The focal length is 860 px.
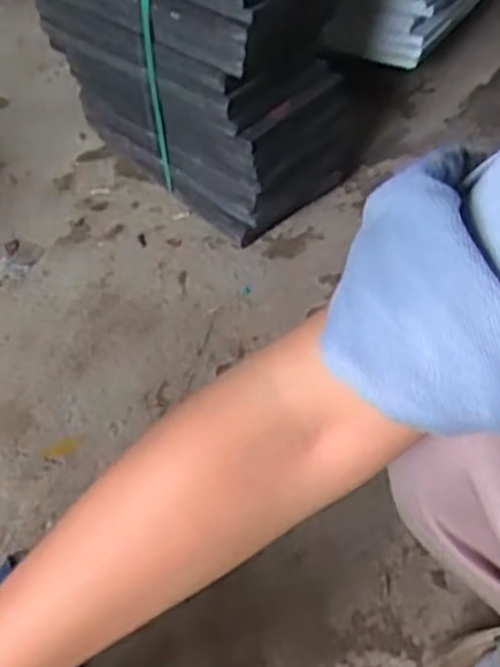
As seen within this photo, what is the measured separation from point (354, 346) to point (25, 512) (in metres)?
0.52

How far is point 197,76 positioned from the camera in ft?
2.80

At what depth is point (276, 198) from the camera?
934 mm

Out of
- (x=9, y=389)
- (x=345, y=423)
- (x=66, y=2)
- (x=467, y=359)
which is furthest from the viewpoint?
(x=66, y=2)

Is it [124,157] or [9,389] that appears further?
[124,157]

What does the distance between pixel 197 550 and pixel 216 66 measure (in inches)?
24.23

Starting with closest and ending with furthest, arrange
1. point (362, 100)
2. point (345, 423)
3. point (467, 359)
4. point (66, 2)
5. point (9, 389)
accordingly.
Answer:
point (467, 359) < point (345, 423) < point (9, 389) < point (66, 2) < point (362, 100)

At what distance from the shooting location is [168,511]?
12.18 inches

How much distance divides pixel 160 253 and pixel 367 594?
45.1 centimetres

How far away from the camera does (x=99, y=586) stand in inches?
12.33

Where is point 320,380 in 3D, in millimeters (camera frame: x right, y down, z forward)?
(24, 16, 303)

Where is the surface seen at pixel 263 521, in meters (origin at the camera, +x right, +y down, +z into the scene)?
(0.005, 0.070, 0.322)

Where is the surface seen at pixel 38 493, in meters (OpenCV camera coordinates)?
(-0.181, 0.137, 0.735)

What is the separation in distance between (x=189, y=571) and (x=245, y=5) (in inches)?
23.61

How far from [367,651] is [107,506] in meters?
0.39

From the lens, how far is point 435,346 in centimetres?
26.2

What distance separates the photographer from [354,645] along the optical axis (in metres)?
0.65

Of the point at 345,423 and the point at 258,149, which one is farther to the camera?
the point at 258,149

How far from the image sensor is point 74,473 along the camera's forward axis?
0.74 meters

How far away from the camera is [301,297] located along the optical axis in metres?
0.91

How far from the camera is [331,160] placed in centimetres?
97.8

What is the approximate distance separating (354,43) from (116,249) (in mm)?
380

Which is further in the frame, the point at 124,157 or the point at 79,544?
the point at 124,157
